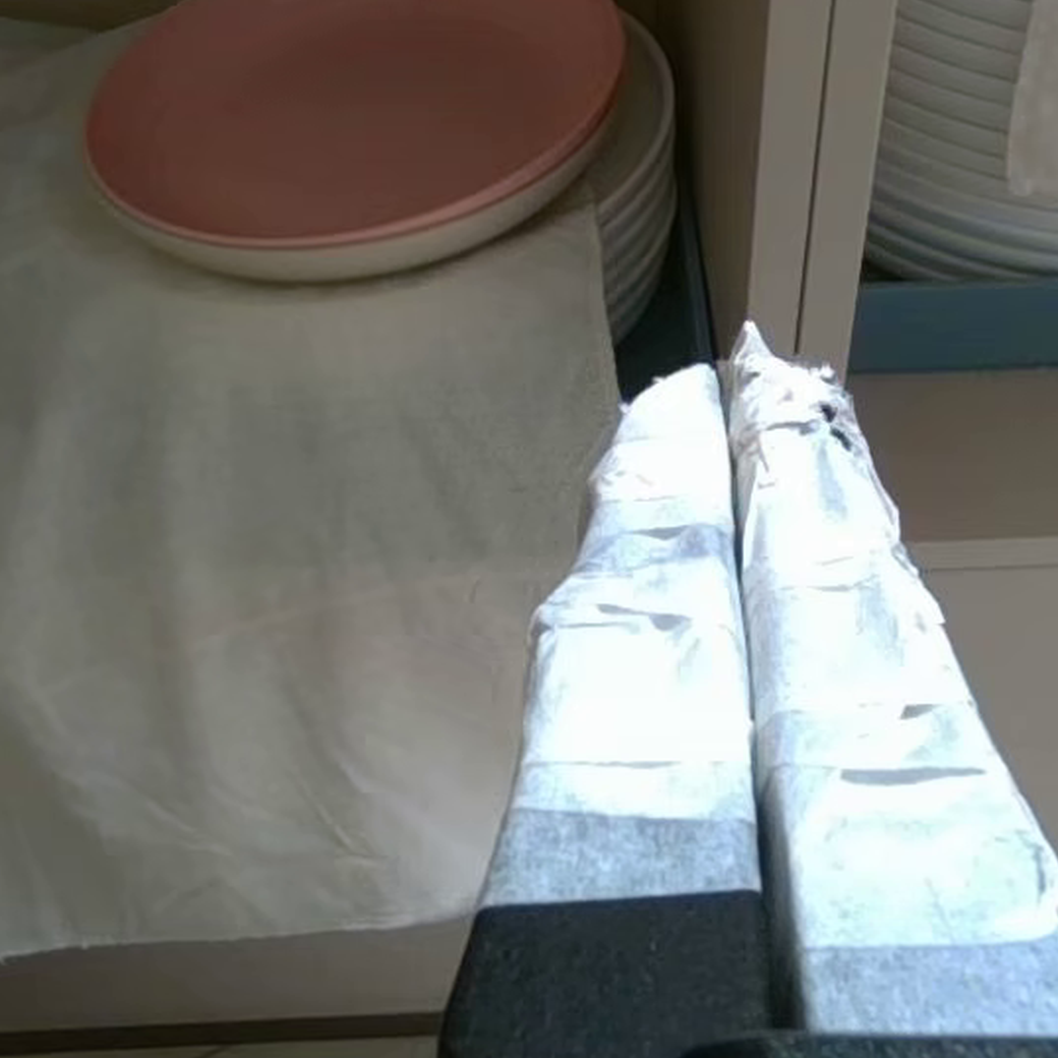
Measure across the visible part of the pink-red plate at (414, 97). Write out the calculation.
True span ≈ 18.0 cm
Edges: (88, 157), (622, 59)
Span in the image = sqrt((622 - 88)^2 + (157 - 59)^2) = 543 px
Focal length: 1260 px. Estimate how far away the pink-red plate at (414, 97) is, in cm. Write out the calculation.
Distance = focal length * true span / span in the image = 1260 * 18.0 / 543 = 41.8 cm
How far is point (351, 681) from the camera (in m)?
0.42
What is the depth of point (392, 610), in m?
0.41
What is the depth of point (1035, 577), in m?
0.41
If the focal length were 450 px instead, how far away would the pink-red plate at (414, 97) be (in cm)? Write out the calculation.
Distance = focal length * true span / span in the image = 450 * 18.0 / 543 = 14.9 cm
